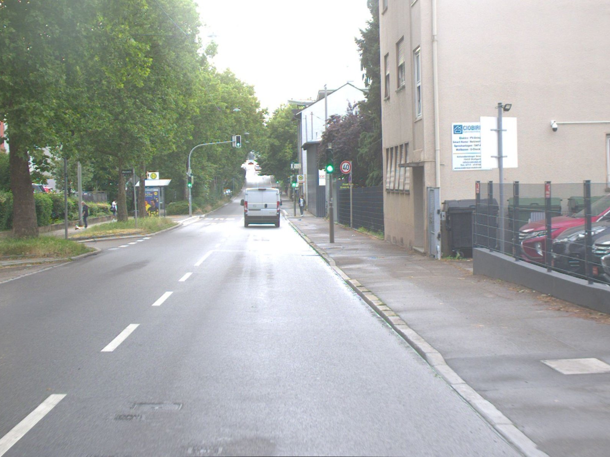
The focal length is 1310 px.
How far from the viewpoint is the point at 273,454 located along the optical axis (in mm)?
8091

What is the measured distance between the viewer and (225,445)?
841 centimetres

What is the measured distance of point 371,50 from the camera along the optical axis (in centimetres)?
4815

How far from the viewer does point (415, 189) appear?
38.3 meters

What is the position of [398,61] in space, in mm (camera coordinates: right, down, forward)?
(3135, -5542, 43555)

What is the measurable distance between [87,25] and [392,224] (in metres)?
14.3

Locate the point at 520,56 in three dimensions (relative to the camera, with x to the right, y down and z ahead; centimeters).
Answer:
(543, -430, 3303)

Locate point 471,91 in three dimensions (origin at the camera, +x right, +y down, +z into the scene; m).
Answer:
(4.21, -3.44, 33.06)

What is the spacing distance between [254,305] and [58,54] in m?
17.4

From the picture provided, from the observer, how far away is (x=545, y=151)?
109 ft

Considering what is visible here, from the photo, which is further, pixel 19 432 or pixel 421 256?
pixel 421 256

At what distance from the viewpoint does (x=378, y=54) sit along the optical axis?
47883 millimetres

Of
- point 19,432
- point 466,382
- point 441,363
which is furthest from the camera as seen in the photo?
point 441,363

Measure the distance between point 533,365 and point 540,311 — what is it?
17.0 ft

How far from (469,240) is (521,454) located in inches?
960

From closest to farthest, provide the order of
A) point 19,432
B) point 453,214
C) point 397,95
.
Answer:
point 19,432, point 453,214, point 397,95

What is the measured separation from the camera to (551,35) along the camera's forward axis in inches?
1301

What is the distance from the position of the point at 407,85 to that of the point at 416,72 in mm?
822

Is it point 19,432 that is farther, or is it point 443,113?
point 443,113

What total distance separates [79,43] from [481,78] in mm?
12228

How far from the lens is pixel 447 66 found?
108 feet

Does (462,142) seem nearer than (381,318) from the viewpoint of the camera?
No

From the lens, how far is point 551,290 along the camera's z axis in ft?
64.3
